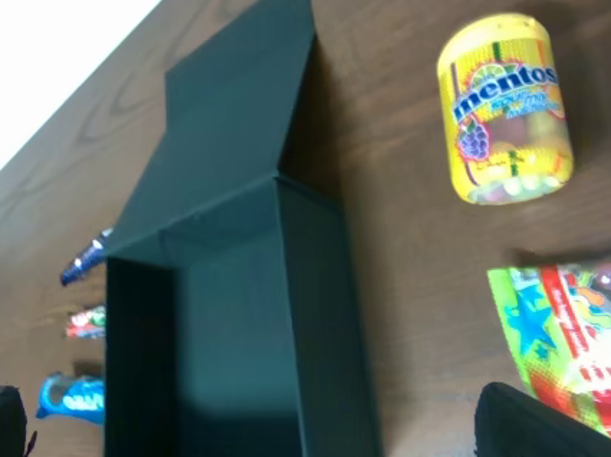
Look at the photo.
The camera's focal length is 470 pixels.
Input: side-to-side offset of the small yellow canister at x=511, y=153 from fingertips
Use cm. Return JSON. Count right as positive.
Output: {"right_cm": 12.9}
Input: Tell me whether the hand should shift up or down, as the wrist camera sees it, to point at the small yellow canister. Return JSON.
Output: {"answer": "up"}
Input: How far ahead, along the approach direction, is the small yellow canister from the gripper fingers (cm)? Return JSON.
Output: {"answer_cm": 15.3}
